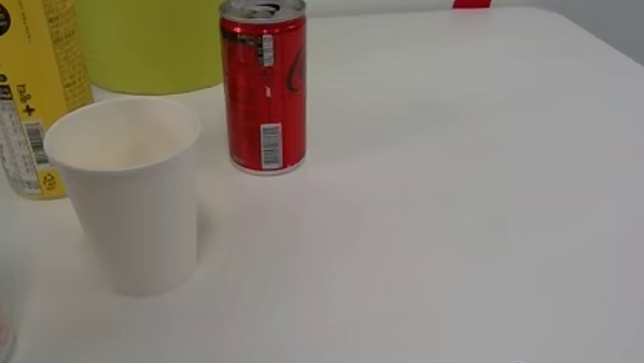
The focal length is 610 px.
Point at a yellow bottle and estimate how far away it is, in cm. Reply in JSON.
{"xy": [0, 10], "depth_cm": 31.0}
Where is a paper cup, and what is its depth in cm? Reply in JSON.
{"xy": [130, 189], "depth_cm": 26.3}
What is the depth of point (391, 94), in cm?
49.7
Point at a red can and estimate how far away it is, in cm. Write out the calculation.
Location: (264, 82)
Edge pixels: (224, 84), (306, 84)
Size in the image = 306 − 224 = 82 px
Actual size ≈ 5.0 cm
Distance from the camera = focal length × actual size ÷ size in the image = 610 × 5.0 ÷ 82 = 37.2 cm
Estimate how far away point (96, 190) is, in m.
0.264
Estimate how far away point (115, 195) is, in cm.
26.5
